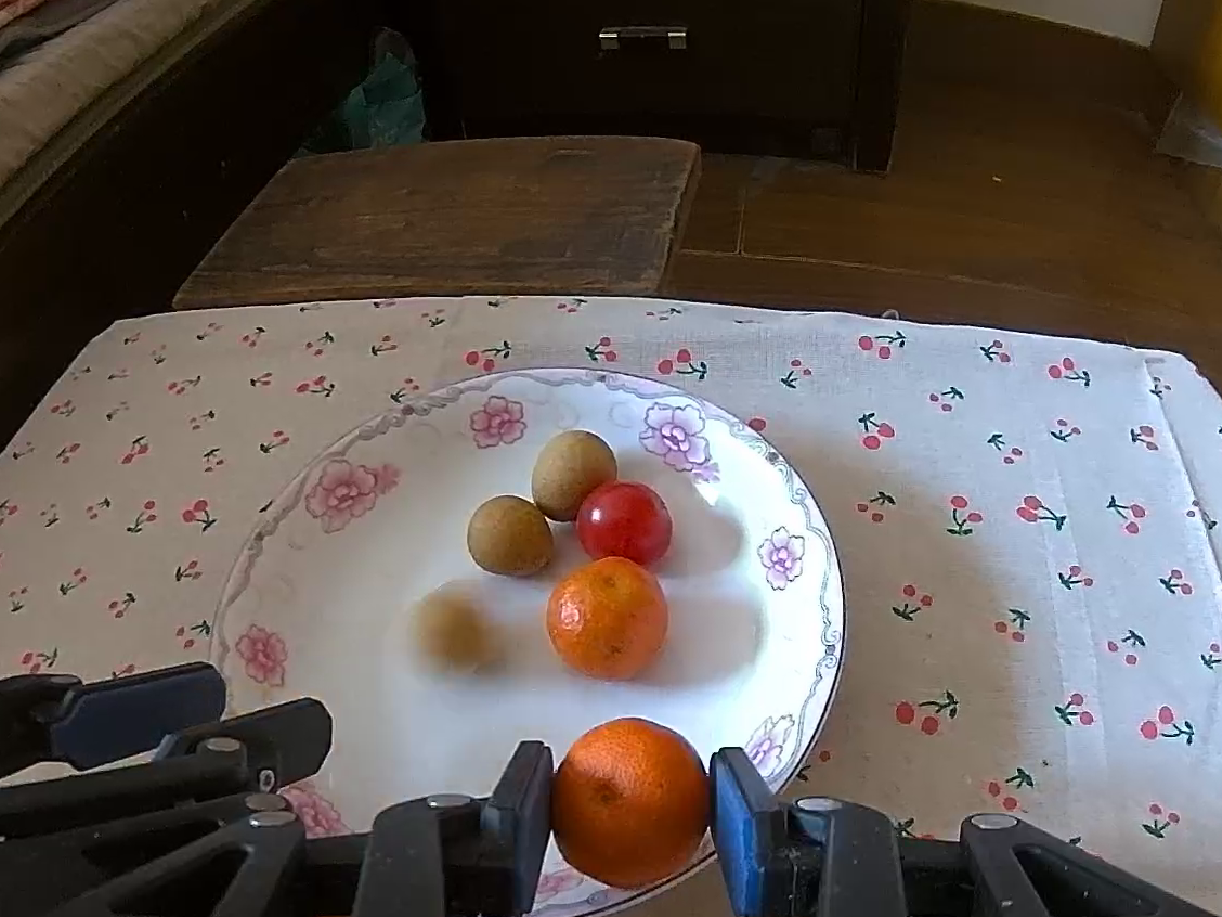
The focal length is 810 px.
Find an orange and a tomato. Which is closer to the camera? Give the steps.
Orange: pixel (629, 799), depth ≈ 13.0 cm
Tomato: pixel (624, 522), depth ≈ 23.8 cm
Comparison: 13.0 < 23.8
Closer: orange
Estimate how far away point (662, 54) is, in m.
0.73
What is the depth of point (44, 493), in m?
0.31
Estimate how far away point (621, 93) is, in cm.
77.8
